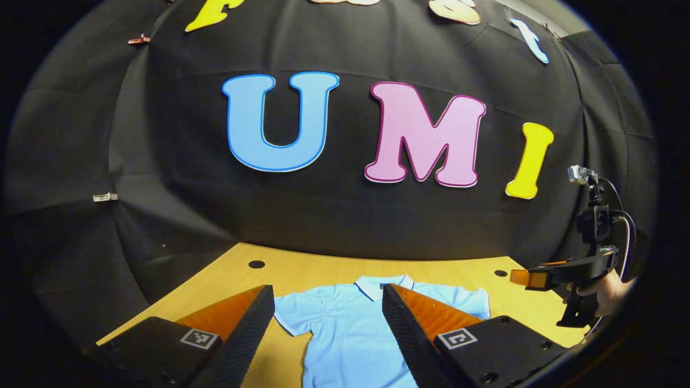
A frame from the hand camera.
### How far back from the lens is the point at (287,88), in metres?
approximately 0.508 metres

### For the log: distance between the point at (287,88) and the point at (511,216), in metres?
approximately 0.859 metres

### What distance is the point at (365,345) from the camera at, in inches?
approximately 13.6 inches

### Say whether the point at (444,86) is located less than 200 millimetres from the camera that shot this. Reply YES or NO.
NO

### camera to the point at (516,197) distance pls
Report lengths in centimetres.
approximately 58.7 centimetres

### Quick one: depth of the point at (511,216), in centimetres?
approximately 61.5 centimetres

